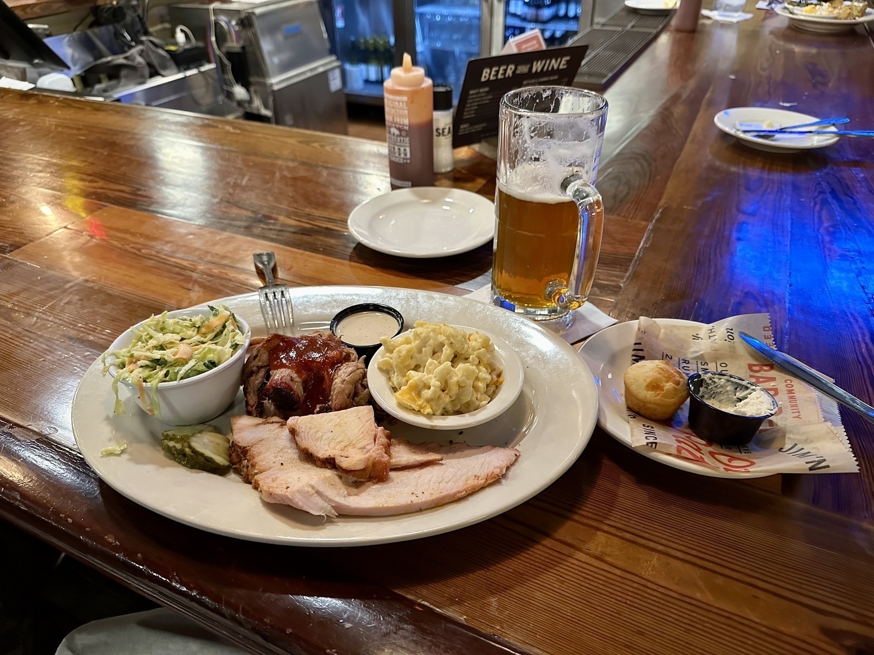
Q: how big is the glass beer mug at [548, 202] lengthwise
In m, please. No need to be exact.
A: 0.19
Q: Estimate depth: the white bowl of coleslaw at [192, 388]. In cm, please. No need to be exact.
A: 51
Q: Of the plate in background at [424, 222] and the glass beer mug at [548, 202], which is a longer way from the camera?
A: plate in background
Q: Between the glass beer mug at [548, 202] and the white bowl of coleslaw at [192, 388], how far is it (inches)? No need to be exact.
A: 12
